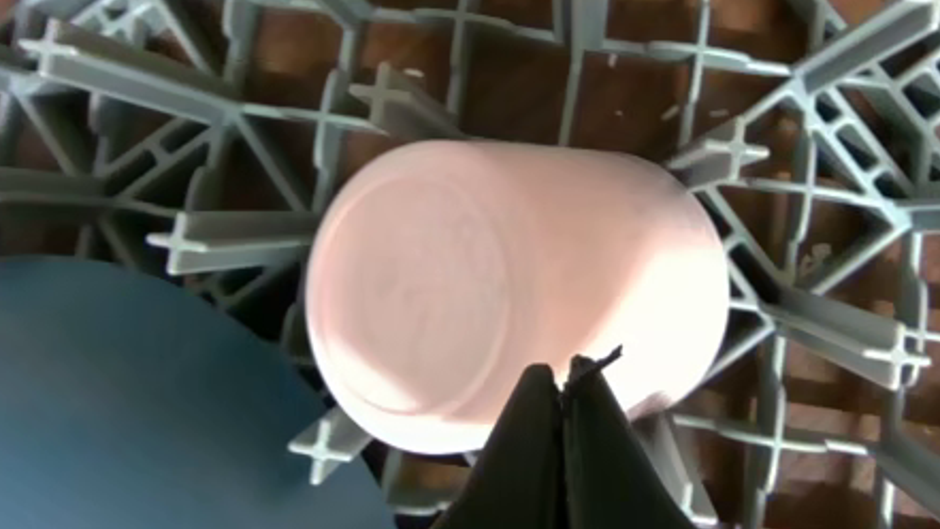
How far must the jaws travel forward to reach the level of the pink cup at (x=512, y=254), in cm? 2.5 cm
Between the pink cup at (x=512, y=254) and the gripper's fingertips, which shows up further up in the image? The pink cup at (x=512, y=254)
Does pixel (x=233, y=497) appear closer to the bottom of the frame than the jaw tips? Yes
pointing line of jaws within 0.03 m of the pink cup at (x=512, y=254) Yes
